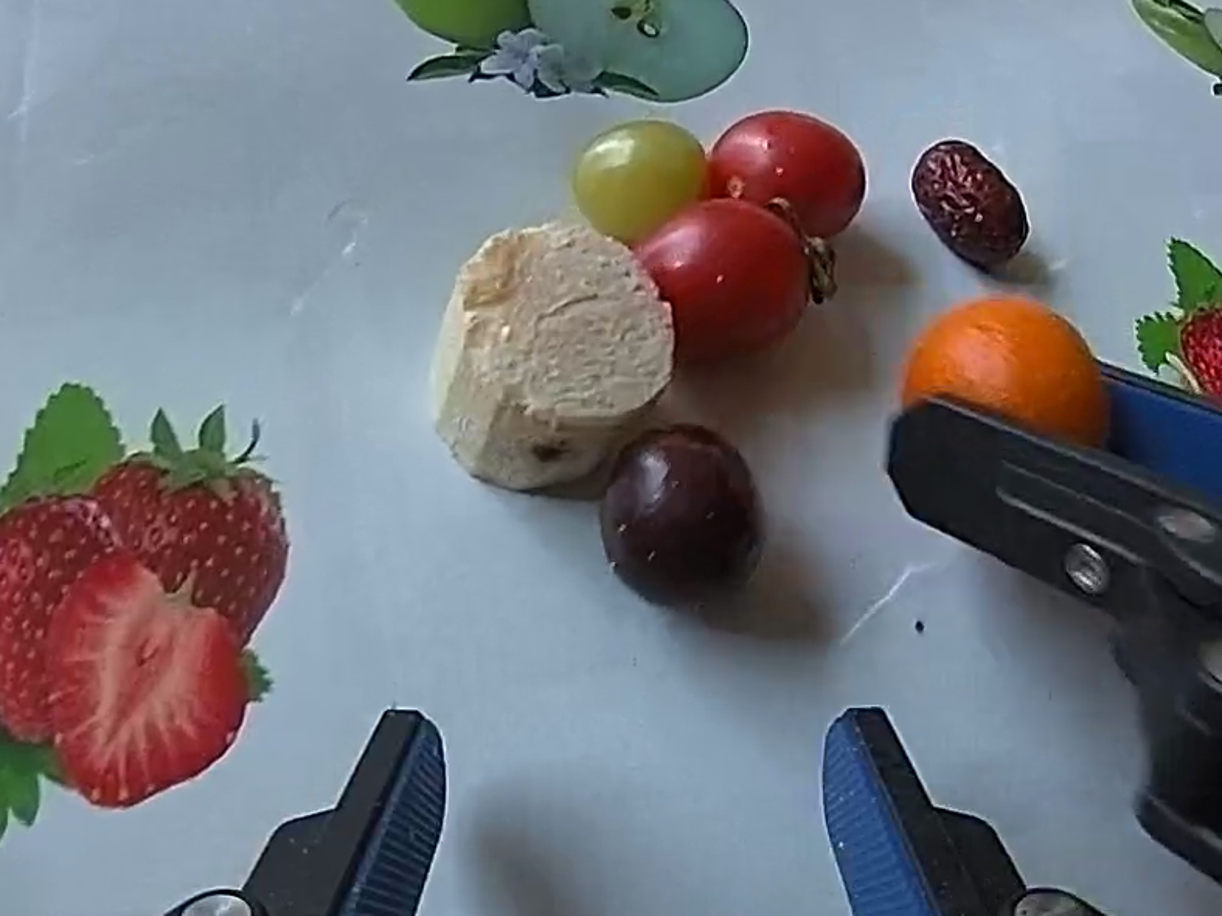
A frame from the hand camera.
Express, in the camera's frame, the shift needed to bring the apple seen at (x=657, y=33) to the location of the green grape seen at (x=640, y=173): left/right, up/down, forward/back. -> 0.5 centimetres left / 5.2 centimetres down / 4.1 centimetres back
Does the brown round fruit seen at (x=682, y=516) have to move farther from or closer to the camera to get to the apple? -> Farther
Which vertical direction in the frame gets the apple over to the brown round fruit seen at (x=682, y=516)? -> Down
Is the width of the brown round fruit seen at (x=682, y=516) larger than 1 centimetre? -> Yes
